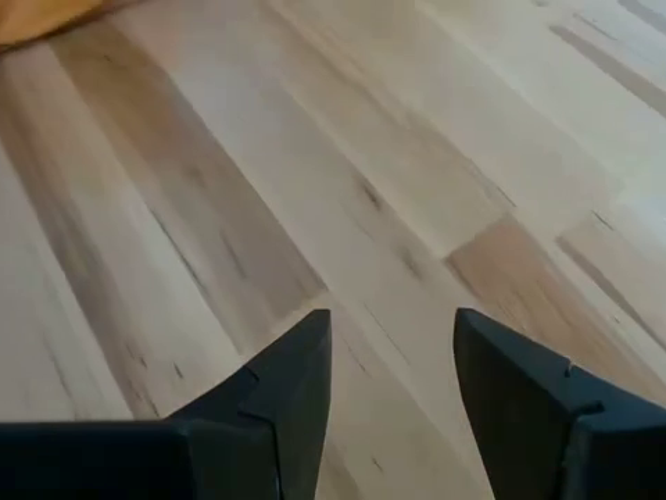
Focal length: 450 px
checking depth order, the point at column 411, row 340 or the point at column 522, row 35 nearer the camera? The point at column 411, row 340
Length of the straight line joining the point at column 335, row 143 and the point at column 522, row 35? 121 mm
Of the two, the point at column 335, row 143 and the point at column 566, row 327, which is closest to the camera? The point at column 566, row 327
What's the extra depth of the point at column 163, row 35 beyond the point at column 480, row 442? 170 mm
What's the depth to the point at column 153, row 293? 194 mm
